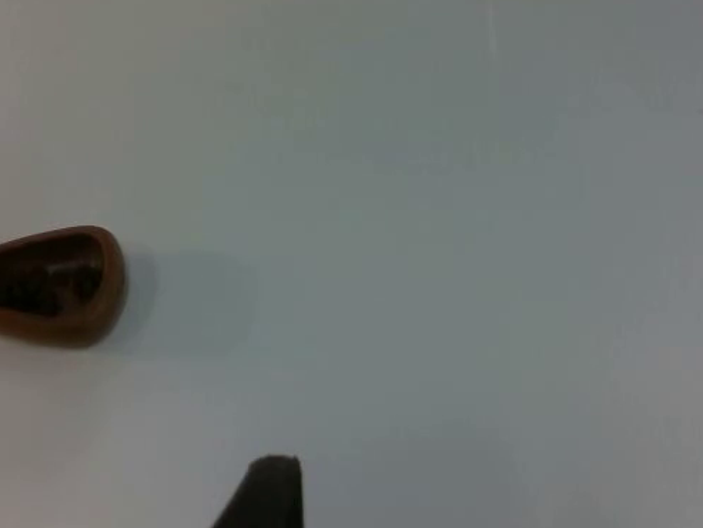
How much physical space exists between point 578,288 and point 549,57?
8.57 inches

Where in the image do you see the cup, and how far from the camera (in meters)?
[37, 286], 0.481 meters

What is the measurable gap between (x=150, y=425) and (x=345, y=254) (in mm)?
151

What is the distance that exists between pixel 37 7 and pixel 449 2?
0.321 m

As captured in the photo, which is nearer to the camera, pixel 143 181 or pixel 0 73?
pixel 143 181

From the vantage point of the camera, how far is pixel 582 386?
1.477 ft

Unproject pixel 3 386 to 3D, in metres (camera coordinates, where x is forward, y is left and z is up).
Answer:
(0.454, 0.182, -0.064)

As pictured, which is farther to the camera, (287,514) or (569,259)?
(569,259)

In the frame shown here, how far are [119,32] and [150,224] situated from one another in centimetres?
20.7

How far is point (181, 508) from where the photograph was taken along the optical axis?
40.8 cm

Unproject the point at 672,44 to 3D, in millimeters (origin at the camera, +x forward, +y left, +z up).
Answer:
(645, -233, 159)

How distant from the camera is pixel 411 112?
0.598 metres

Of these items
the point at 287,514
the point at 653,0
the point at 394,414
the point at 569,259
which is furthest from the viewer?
the point at 653,0

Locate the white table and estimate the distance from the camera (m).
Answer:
(525,197), 0.542 m

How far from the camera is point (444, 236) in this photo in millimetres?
521

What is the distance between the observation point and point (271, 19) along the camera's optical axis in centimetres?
67.2

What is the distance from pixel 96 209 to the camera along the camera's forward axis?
0.538 metres

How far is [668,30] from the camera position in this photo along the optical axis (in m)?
0.657

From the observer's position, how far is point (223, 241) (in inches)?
20.44
